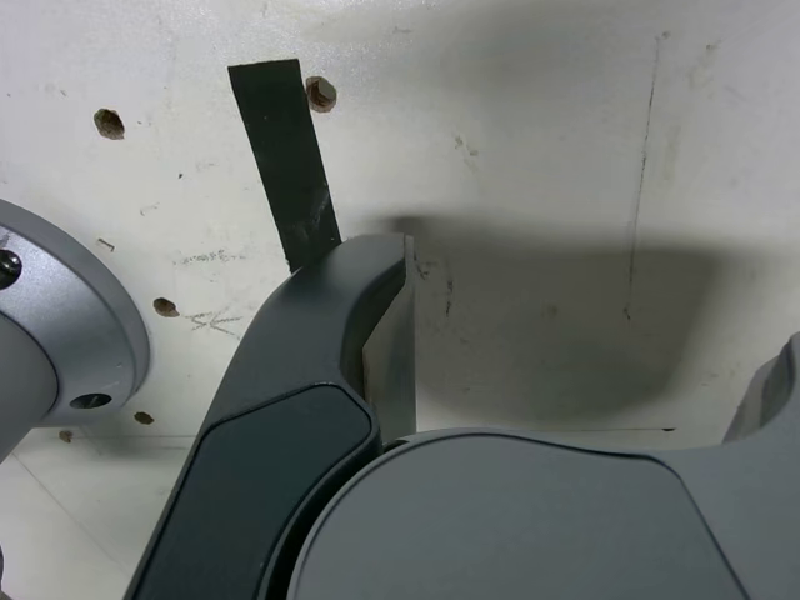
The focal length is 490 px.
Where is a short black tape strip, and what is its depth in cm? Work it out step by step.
Location: (285, 156)
Edge pixels: (259, 170), (321, 155)
Size in the image = sqrt((321 - 259)**2 + (170 - 155)**2) = 64 px
Real size ~ 2.0 cm
Depth = focal length * real size / size in the image = 490 * 2.0 / 64 = 15.3 cm
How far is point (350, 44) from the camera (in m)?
0.126
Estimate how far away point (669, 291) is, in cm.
16.1
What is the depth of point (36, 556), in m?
0.310
